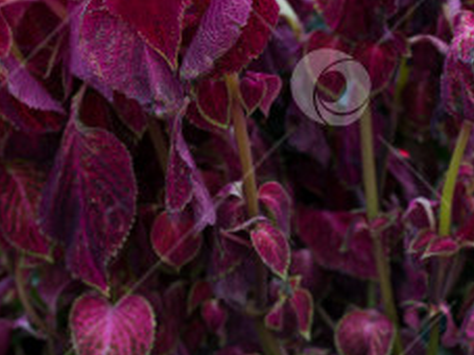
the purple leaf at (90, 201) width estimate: 6 cm
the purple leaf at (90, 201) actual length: 10 cm
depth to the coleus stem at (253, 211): 128 cm
